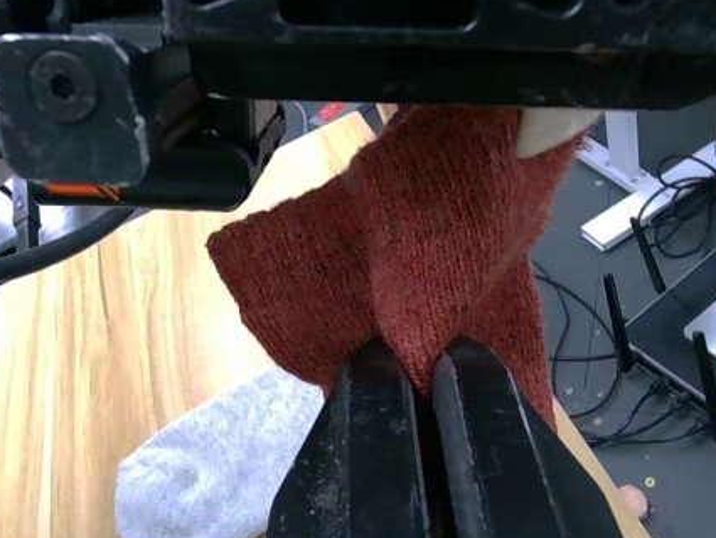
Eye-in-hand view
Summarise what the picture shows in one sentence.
A black robotic gripper is holding a rust-red knit item that looks like a sock, with a light grey cloth on the wooden table beneath it.
So how far away from us is the point at (678, 403) in this picture?
The depth is 0.890 metres.
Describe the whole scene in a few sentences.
A black gripper holds a piece of rust-red knit fabric, which looks like a sock, near the edge of a wood-grain table. A light grey piece of fabric lies on the table below it. Black cables, a dark device with antenna-like rods and white metal framing are visible over a grey floor to the right.
How far away from the viewer does the point at (250, 123) sit?
The point at (250, 123) sits about 0.082 metres away.
The point at (280, 328) or the point at (501, 430), farther from camera?
The point at (280, 328) is the more distant one.
depth of the rust red sock at (405, 253)
That's 0.086 metres.
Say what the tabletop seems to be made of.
It seems to be made of light-coloured wood or a wood-look laminate.
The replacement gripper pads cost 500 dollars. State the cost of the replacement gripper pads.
500 dollars
